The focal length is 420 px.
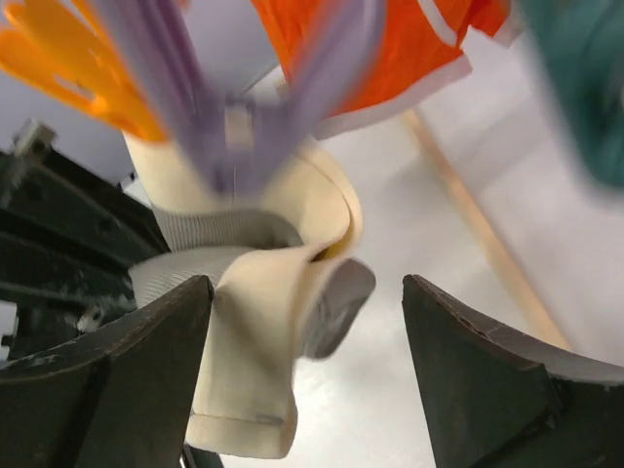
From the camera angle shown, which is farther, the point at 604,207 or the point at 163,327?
the point at 604,207

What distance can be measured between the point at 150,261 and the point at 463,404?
15.2 centimetres

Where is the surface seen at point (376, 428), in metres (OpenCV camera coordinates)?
(0.066, 0.197, 0.425)

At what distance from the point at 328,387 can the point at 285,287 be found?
0.348 m

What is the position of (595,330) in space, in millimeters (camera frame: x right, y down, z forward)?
(265, 90, 392)

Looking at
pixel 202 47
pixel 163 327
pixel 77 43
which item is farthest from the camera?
pixel 202 47

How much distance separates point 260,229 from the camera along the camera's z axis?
0.617 ft

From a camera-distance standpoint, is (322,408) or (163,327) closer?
(163,327)

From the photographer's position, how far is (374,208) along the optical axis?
519 millimetres

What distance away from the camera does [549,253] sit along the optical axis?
43.1cm

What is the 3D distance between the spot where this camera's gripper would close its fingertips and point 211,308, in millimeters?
36

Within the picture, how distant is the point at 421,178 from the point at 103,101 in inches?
16.72

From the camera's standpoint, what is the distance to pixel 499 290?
434 mm

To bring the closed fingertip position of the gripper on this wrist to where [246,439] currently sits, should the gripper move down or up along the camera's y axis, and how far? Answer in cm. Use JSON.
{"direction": "down", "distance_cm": 5.2}

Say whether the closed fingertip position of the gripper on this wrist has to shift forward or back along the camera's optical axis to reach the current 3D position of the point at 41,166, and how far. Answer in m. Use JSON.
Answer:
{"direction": "forward", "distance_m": 0.021}

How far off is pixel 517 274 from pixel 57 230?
409 mm

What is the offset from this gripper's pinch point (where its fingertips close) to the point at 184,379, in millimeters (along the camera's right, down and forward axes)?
(-34, 24, -30)

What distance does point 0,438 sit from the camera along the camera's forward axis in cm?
5.3

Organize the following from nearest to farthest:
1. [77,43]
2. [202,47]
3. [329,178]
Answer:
1. [77,43]
2. [329,178]
3. [202,47]

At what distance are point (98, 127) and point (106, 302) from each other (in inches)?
23.25

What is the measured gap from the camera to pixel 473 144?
506mm

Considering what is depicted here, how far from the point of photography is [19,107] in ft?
1.953

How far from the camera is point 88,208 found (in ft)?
0.601

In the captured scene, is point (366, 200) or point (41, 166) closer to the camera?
point (41, 166)

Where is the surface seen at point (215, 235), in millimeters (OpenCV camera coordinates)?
(-42, 1, 186)

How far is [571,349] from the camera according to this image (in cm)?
39.2

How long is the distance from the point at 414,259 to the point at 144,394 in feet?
1.362
